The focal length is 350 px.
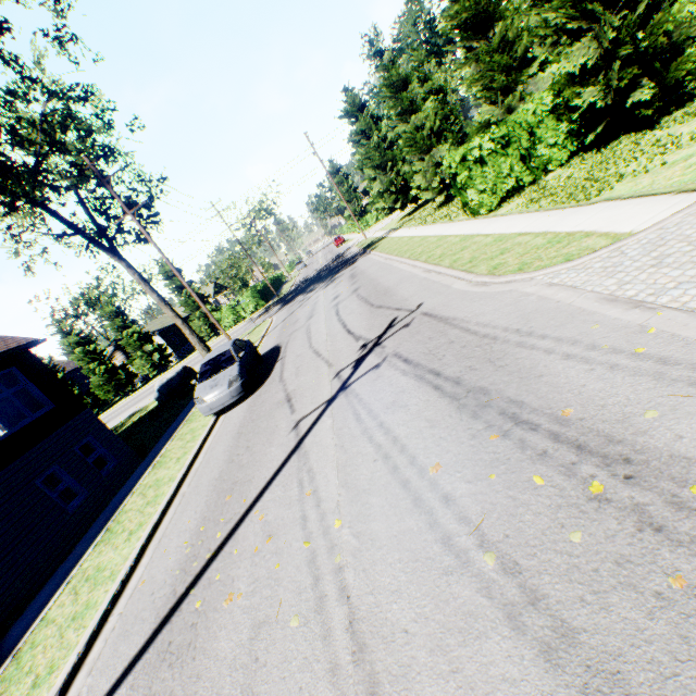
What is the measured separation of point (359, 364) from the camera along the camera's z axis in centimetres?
848

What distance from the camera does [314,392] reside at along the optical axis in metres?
8.66

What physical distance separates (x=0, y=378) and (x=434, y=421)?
18495 millimetres

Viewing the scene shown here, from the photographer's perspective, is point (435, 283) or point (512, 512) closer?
point (512, 512)

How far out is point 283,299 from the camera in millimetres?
35312

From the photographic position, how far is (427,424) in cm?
499

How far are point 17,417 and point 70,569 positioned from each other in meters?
11.2

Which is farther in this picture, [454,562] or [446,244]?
[446,244]

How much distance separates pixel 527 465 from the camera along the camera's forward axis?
3518 millimetres

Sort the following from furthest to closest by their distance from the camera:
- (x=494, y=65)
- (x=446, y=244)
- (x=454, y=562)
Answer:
(x=494, y=65) → (x=446, y=244) → (x=454, y=562)

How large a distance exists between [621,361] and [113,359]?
5384 centimetres

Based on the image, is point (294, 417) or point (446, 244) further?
point (446, 244)

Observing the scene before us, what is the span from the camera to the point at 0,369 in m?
13.0

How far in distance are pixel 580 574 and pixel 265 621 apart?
123 inches

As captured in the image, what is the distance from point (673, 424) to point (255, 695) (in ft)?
14.6

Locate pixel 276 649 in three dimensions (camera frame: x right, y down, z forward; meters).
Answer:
(-0.70, 2.95, 3.40)

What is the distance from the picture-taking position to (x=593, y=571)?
8.22ft

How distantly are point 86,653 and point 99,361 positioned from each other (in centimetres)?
4465

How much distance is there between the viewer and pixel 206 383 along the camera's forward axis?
39.2 feet

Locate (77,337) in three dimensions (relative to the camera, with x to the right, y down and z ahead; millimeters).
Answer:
(-31499, -1204, 40562)

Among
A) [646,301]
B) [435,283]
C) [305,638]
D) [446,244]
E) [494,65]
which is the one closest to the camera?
[305,638]

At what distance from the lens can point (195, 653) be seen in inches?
155

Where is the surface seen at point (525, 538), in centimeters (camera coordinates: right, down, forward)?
(151, 162, 295)
